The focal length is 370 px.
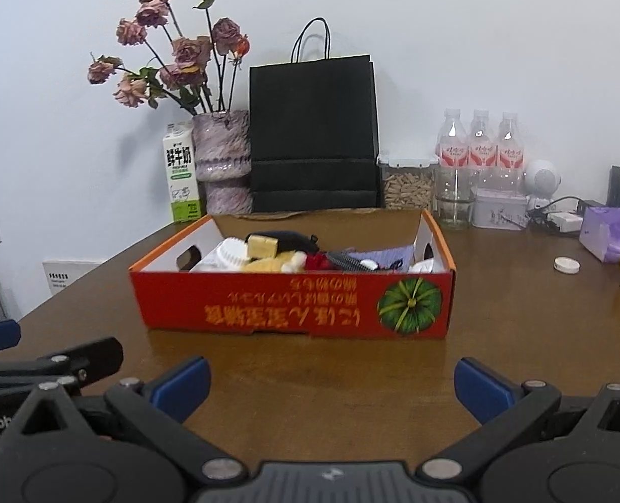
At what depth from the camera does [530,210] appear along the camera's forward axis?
68.3 cm

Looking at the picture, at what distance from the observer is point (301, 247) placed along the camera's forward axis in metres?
0.454

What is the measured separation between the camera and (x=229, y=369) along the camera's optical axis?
0.325 m

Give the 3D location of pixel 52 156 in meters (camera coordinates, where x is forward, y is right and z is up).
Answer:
(1.044, -0.898, 0.339)

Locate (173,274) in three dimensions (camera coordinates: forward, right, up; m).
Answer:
(0.363, -0.138, -0.022)

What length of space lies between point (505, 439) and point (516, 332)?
13.02 inches

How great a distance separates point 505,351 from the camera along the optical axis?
1.019ft

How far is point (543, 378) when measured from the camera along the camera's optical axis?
26.6cm

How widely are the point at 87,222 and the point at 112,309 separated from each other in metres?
0.811

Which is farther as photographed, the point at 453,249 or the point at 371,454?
the point at 453,249

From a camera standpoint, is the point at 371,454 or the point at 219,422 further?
the point at 219,422

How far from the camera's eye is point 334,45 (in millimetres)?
745

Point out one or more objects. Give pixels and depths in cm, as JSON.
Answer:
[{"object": "white cap", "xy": [566, 266], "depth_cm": 45.4}, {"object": "red cardboard box", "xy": [293, 305], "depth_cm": 35.2}, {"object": "yellow block", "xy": [263, 246], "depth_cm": 41.8}, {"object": "purple pack", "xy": [610, 232], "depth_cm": 45.9}]

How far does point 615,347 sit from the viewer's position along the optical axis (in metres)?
0.281

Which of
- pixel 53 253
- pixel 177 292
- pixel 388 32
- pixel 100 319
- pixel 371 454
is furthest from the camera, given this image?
pixel 53 253

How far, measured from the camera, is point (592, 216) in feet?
1.678

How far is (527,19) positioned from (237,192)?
77.0 centimetres

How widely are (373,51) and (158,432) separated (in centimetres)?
83.5
